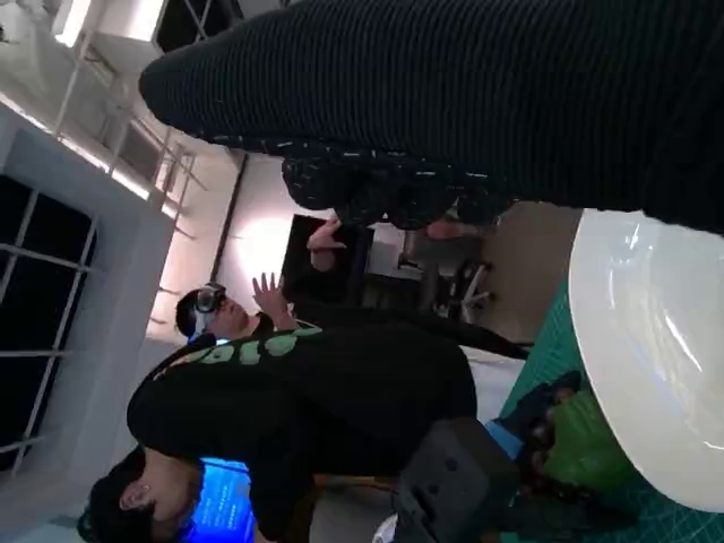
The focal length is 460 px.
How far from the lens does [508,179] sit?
0.070 meters

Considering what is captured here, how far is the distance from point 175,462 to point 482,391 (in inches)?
20.86

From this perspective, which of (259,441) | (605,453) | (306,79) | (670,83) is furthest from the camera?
(259,441)

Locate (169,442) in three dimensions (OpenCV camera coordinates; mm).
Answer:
(-296, 267, 699)

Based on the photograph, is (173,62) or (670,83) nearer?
(670,83)

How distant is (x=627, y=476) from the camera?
0.314m

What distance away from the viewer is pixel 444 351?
2.648 feet

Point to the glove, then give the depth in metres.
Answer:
(474, 103), 0.067 metres

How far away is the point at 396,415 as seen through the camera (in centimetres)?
71.4

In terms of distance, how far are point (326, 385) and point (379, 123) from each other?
2.204 ft

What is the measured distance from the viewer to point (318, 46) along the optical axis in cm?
7.5

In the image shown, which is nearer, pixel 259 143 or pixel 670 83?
pixel 670 83

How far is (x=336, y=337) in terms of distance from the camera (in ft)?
2.578

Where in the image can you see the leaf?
(576, 441)

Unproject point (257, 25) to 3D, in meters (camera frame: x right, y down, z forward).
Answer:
(-0.019, -0.044, 0.082)

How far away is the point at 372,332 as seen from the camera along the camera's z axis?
81.4cm

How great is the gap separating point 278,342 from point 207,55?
0.726 m

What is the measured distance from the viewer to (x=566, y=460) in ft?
1.066
